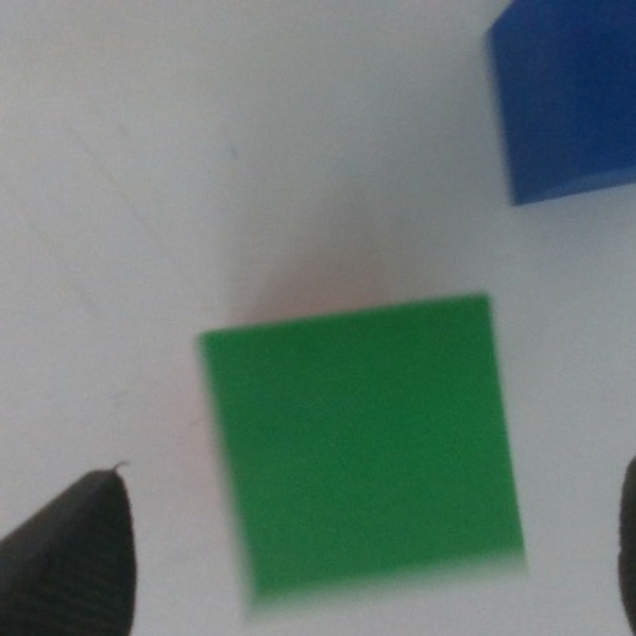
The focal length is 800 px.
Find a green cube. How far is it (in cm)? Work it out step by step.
Position in the image: (364, 440)
Opposite edges: (227, 470), (504, 424)
Size in pixels = sqrt((504 - 227)^2 + (470 - 424)^2) = 281 px
Physical size: about 5.2 cm
Distance = focal length * physical size / size in pixels = 800 * 5.2 / 281 = 14.8 cm
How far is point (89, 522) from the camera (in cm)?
10.1
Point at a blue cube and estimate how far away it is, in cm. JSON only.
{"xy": [629, 89], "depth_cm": 18.5}
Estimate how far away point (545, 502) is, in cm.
24.0
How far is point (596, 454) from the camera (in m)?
0.24
